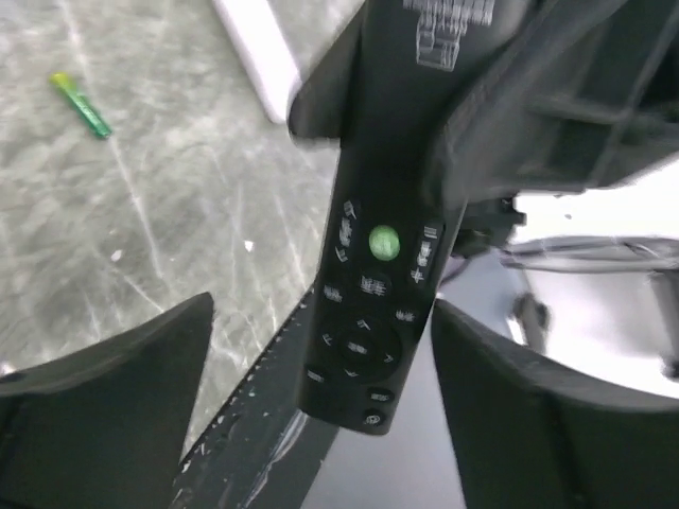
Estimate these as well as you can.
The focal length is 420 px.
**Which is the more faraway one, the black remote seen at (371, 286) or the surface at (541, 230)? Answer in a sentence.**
The surface at (541, 230) lies farther out.

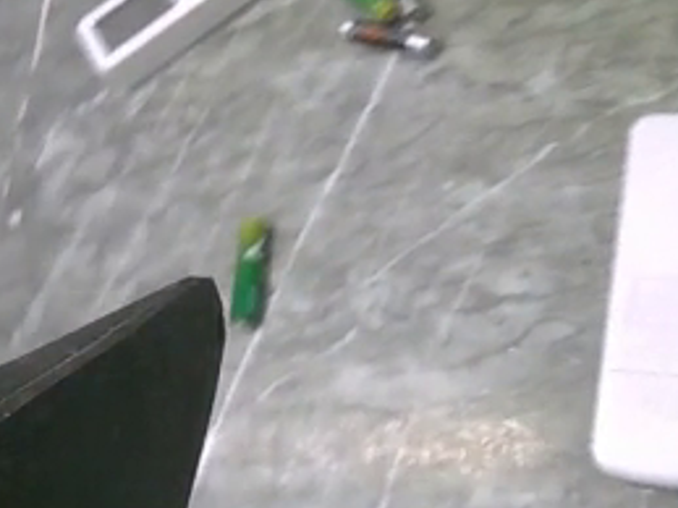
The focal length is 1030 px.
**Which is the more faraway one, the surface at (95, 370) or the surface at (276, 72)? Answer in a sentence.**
The surface at (276, 72) lies farther out.

